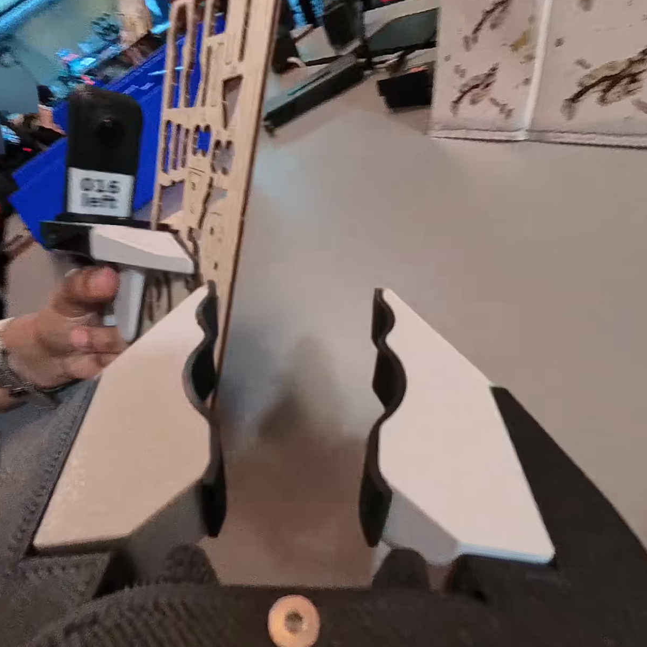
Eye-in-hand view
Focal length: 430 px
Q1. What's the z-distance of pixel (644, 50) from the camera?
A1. 23.2 cm

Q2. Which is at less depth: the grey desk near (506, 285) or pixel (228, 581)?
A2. Pixel (228, 581)

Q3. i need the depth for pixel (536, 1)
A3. 26.6 cm

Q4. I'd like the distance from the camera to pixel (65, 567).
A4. 5.7 cm

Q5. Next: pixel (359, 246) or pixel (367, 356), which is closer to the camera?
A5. Pixel (367, 356)

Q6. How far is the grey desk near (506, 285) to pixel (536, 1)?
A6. 18.2 cm

